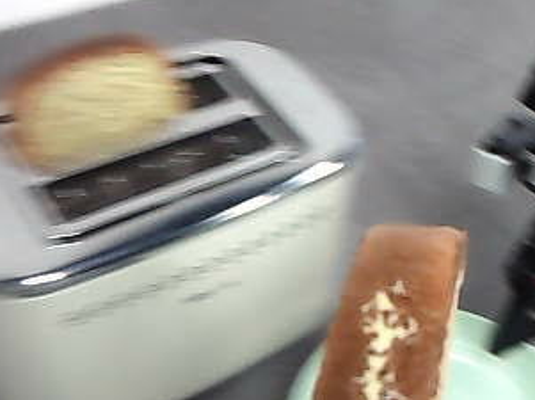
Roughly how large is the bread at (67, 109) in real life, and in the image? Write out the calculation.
Actual span ≈ 9.7 cm
Edge pixels: (9, 130), (172, 73)
Span in the image = sqrt((172 - 9)^2 + (130 - 73)^2) = 173 px
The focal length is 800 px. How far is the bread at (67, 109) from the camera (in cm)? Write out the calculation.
Depth = focal length * actual span / span in the image = 800 * 9.7 / 173 = 44.9 cm
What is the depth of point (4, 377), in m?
0.460
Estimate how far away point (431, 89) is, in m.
0.837
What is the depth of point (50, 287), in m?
0.404
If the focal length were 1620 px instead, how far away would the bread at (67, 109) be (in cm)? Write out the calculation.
Depth = focal length * actual span / span in the image = 1620 * 9.7 / 173 = 90.8 cm
